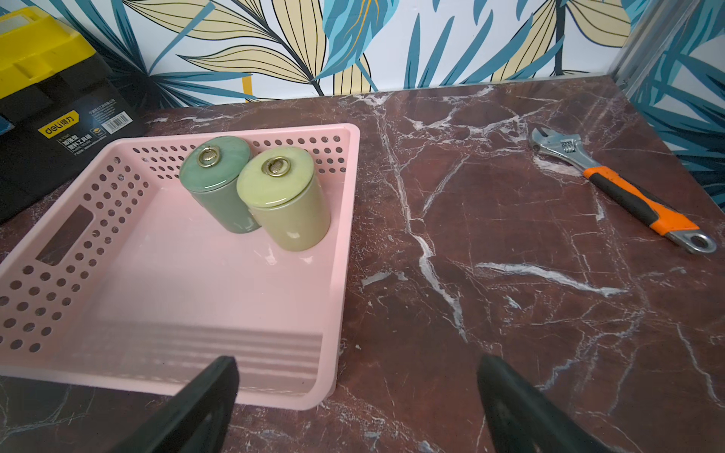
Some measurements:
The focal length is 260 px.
<question>The green tea canister located at column 215, row 162 left of the gripper? (yes/no)</question>
<answer>Yes.</answer>
<question>Can you tell me how I should move the hand, sideways, vertically and forward or back, to get to the yellow-green tea canister located at column 278, row 183? Answer in millimeters.</question>
<answer>Left 75 mm; up 13 mm; forward 166 mm.</answer>
<question>Which way is the pink basket located at column 137, row 291, left or right of the gripper jaws?</question>
<answer>Left.</answer>
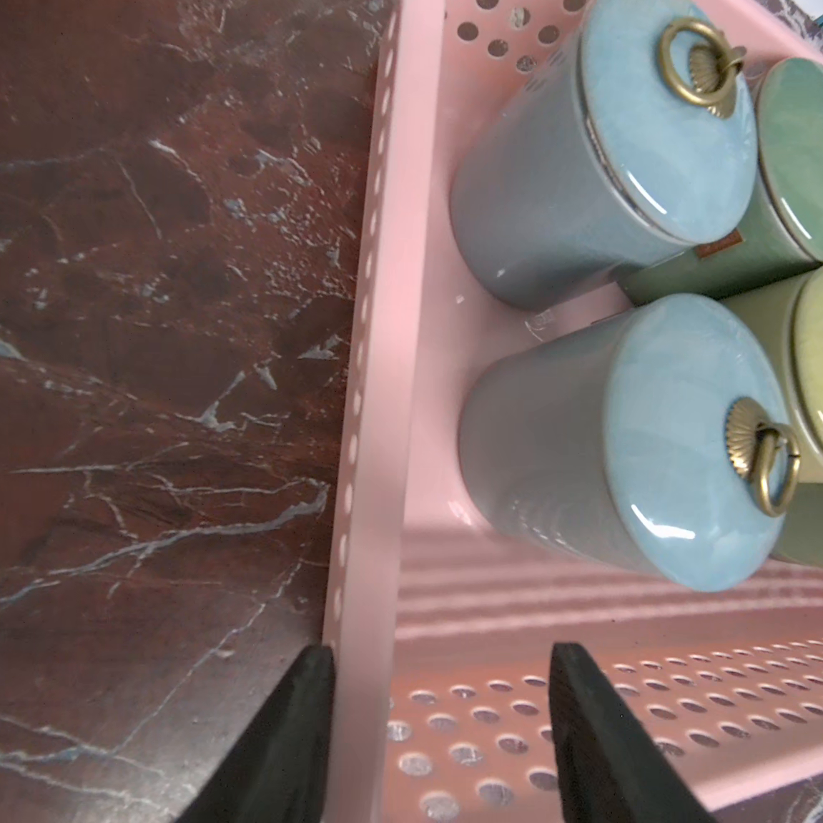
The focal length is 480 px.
<question>The pink basket located at column 788, row 675 left of the gripper? (yes/no)</question>
<answer>No.</answer>
<question>Can you tell me how I should move the hand, sideways, vertically and forward or back, to get to the light blue tea canister located at column 607, row 174? Answer in millimeters.</question>
<answer>Right 48 mm; up 78 mm; forward 87 mm.</answer>
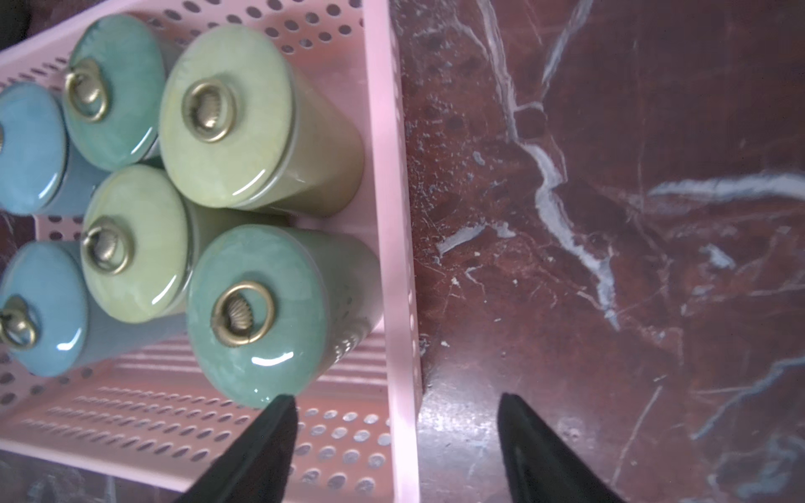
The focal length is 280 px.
<question>The canister located at column 261, row 147 left of the gripper? (yes/no)</question>
<answer>Yes.</answer>
<question>Can you tell me how I should move the hand, sideways, vertically and forward or back, to get to the pink basket located at column 132, row 418? Answer in millimeters.</question>
<answer>Left 196 mm; down 111 mm; forward 70 mm.</answer>
